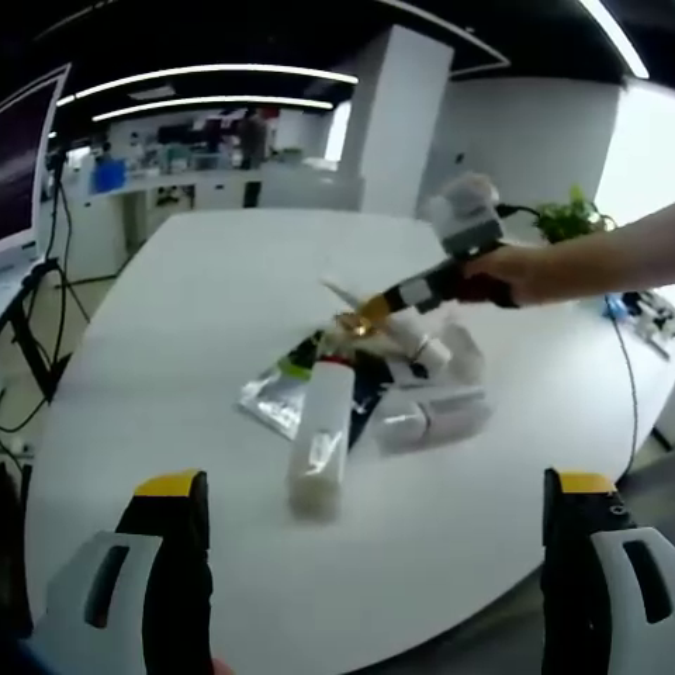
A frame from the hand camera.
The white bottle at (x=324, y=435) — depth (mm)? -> ~206 mm
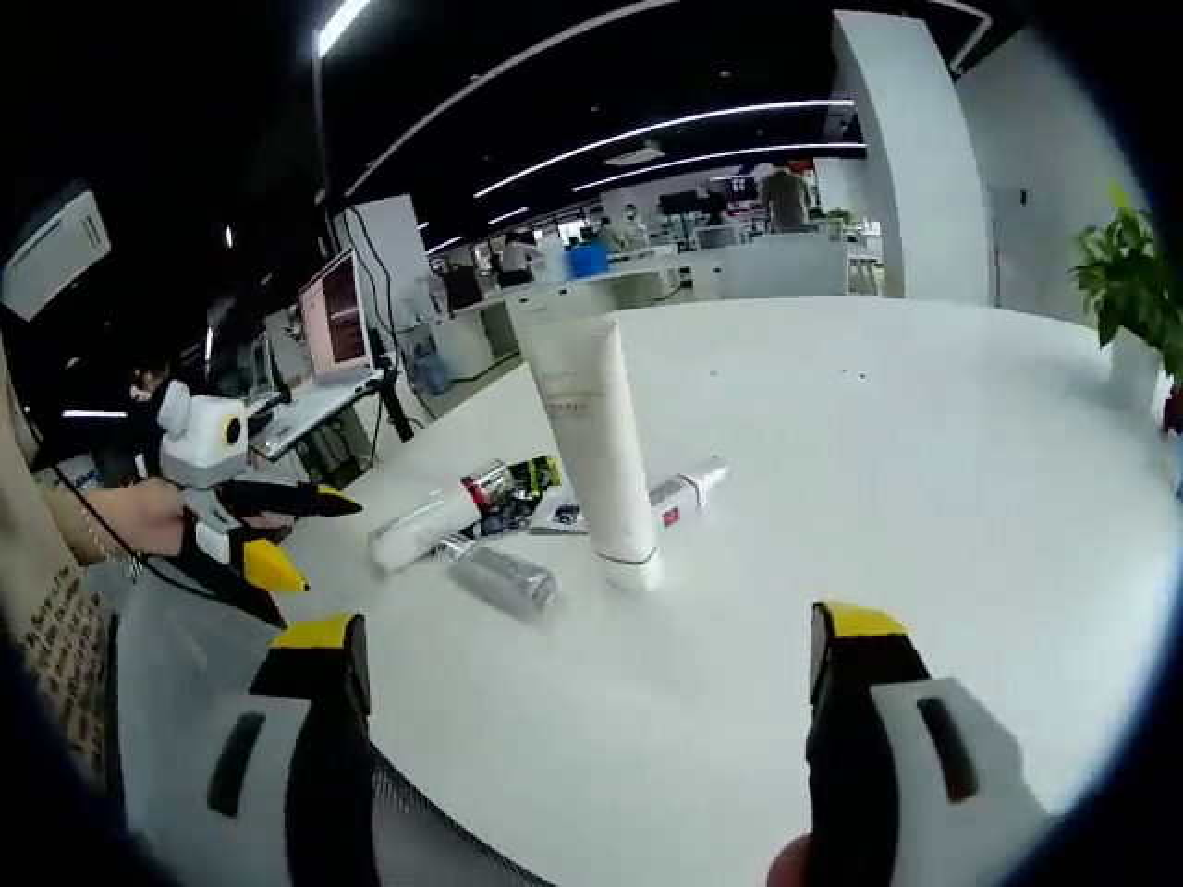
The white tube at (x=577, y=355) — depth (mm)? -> ~192 mm
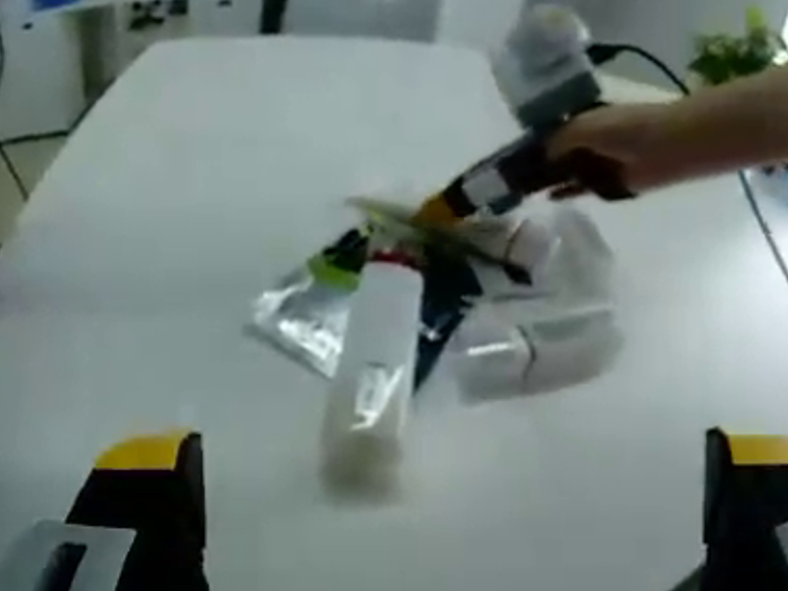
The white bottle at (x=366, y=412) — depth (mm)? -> ~187 mm
